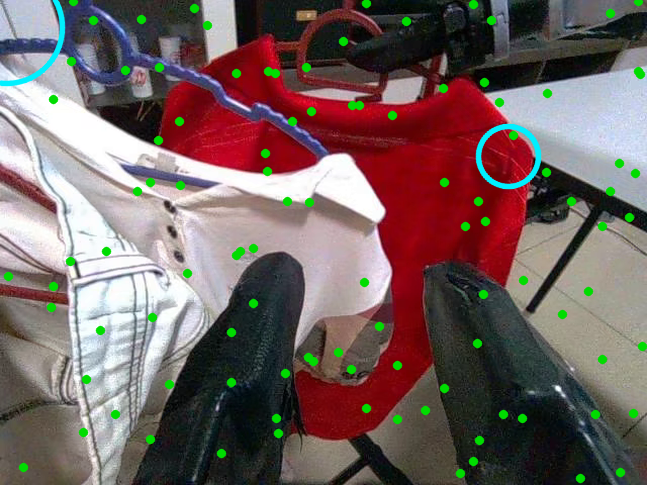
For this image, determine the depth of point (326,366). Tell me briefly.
Looks like 39.8 centimeters.

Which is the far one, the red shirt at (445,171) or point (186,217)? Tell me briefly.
I think the red shirt at (445,171).

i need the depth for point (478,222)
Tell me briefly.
41.3 centimeters, roughly.

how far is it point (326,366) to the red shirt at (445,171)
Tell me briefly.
Estimated: 21.9 centimeters.

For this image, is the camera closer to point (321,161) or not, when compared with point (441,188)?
Yes.

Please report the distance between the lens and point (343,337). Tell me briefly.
I'd say 36.9 centimeters.

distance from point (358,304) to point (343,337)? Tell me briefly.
Roughly 4.4 centimeters.

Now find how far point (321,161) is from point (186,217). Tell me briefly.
About 11.2 centimeters, straight-line.

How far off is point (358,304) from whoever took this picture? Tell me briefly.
Roughly 34.4 centimeters from the viewpoint.

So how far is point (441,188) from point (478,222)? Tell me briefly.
Somewhere around 5.3 centimeters.

